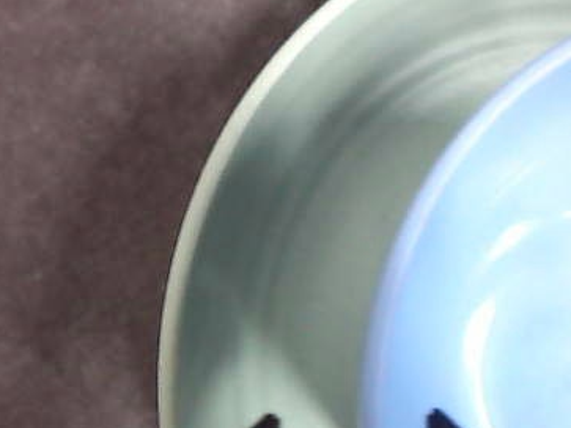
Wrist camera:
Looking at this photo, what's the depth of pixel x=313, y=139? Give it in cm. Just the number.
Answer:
15.4
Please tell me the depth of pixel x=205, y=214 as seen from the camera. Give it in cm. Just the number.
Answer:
13.8
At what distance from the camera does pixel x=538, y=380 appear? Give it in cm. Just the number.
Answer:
15.6
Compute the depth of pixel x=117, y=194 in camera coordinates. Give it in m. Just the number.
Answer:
0.159
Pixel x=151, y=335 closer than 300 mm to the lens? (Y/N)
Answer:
Y
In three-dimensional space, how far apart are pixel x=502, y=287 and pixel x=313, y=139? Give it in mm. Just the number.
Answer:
54
